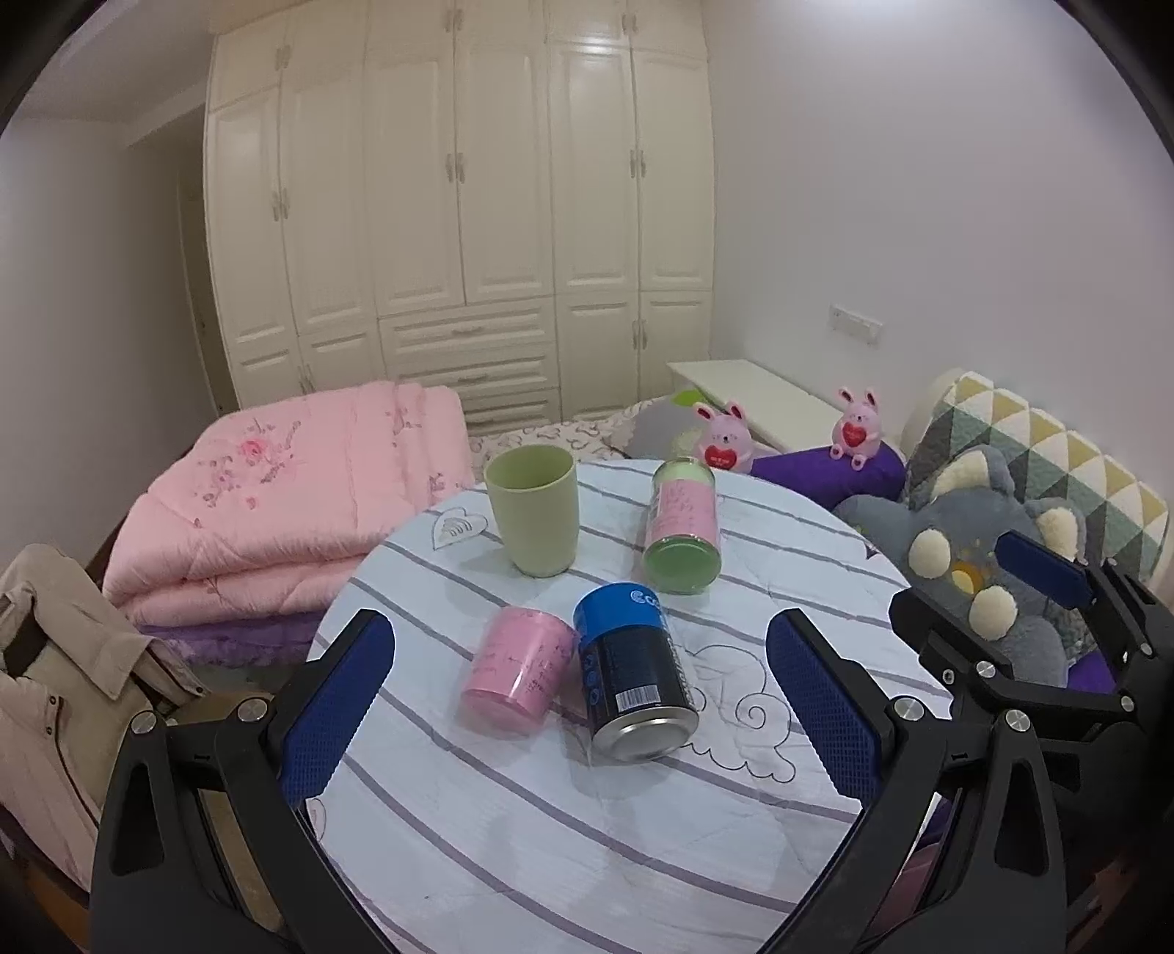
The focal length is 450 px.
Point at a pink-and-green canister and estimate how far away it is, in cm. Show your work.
Location: (681, 525)
Edges: (646, 528), (717, 524)
Apparent size = sqrt((717 - 646)^2 + (528 - 524)^2) = 71 px
Real size ≈ 6.1 cm
Distance from the camera = focal length * real size / apparent size = 450 * 6.1 / 71 = 38.7 cm
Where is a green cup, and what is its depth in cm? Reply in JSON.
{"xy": [533, 511], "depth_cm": 35.6}
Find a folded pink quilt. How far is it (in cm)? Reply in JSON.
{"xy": [294, 492], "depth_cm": 83.5}
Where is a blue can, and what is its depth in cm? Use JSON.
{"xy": [635, 679], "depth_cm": 23.7}
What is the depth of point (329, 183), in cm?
136.8
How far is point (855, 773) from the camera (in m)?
0.059
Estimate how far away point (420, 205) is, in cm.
153.4
